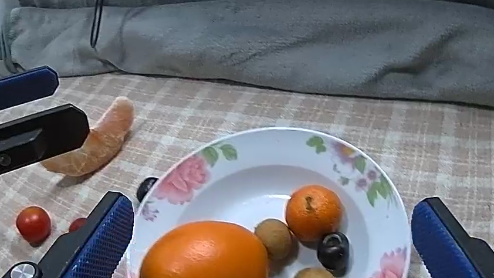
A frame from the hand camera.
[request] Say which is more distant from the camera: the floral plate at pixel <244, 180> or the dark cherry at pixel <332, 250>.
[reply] the floral plate
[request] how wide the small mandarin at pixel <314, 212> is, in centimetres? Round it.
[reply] 4 centimetres
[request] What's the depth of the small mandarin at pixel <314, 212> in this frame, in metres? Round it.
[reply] 0.21 metres
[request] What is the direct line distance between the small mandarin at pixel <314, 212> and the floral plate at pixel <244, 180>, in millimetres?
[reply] 69 millimetres
